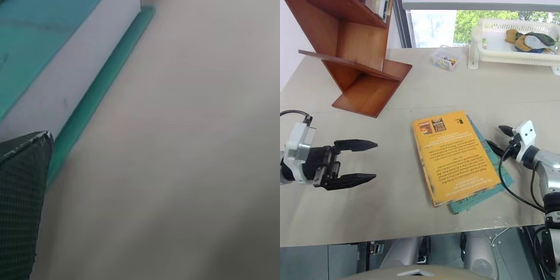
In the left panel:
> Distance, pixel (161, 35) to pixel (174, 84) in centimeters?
~3.0 centimetres
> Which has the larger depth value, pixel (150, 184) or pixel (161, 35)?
Pixel (161, 35) lies farther out.
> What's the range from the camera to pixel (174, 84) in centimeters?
13.7 centimetres.
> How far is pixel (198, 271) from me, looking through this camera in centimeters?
The depth is 9.5 centimetres.
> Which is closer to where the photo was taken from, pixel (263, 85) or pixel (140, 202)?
It looks like pixel (140, 202) is nearer.
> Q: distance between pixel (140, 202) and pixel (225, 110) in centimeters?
My estimate is 4.1 centimetres.
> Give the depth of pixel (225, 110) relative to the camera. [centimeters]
Depth: 12.8 centimetres.
